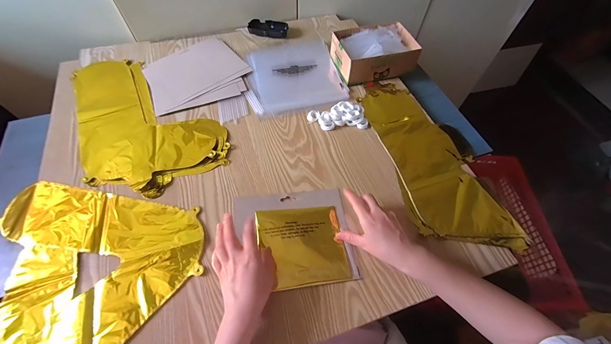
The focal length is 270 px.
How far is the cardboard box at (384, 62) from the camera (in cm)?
64.6
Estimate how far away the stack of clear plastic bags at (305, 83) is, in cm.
65.7
